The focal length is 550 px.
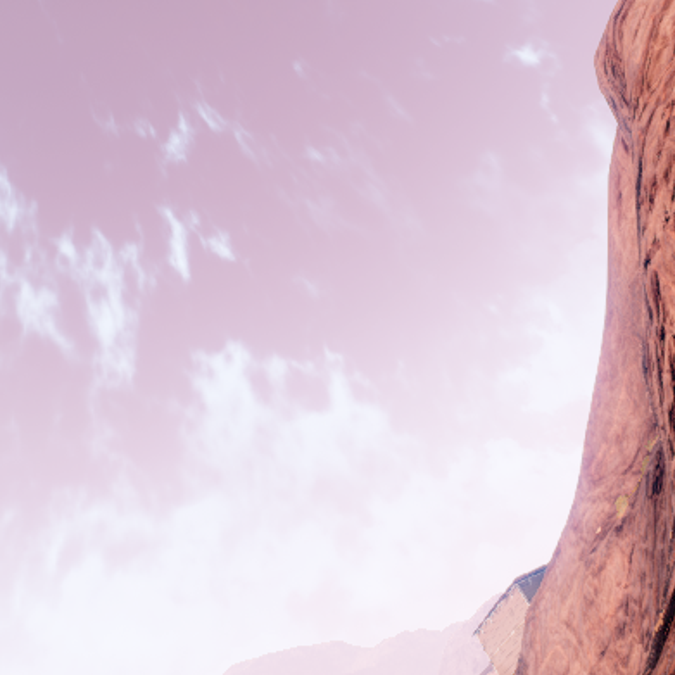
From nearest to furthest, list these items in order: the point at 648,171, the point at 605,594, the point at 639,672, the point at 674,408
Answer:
the point at 674,408 → the point at 648,171 → the point at 639,672 → the point at 605,594

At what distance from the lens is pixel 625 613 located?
1324 cm

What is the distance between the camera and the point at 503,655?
43.5m

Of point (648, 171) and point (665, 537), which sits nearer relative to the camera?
point (648, 171)

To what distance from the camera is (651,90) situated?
19.4ft

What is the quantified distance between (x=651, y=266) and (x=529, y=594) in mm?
42242

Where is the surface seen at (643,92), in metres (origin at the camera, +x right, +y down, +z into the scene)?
(3.85, -3.07, 6.28)

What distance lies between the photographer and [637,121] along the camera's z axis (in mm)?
6253

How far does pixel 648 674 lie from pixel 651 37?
6994 mm

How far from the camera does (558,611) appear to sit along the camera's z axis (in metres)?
18.3

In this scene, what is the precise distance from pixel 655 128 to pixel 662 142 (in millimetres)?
382

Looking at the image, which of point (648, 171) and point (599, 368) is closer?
point (648, 171)

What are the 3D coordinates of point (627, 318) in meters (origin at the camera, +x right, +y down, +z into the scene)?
(9.23, -0.64, 16.32)

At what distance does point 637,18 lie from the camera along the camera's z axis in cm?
723

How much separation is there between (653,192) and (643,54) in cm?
266

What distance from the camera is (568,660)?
16.6 m

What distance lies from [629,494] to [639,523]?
9.51ft

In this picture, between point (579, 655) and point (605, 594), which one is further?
point (579, 655)

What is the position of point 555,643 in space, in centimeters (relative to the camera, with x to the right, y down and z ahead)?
(729, 991, 1793)

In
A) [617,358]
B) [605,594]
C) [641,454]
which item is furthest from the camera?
[617,358]

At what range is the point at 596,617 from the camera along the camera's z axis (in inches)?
592

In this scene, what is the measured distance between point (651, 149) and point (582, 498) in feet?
54.1

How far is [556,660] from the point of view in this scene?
17.4m
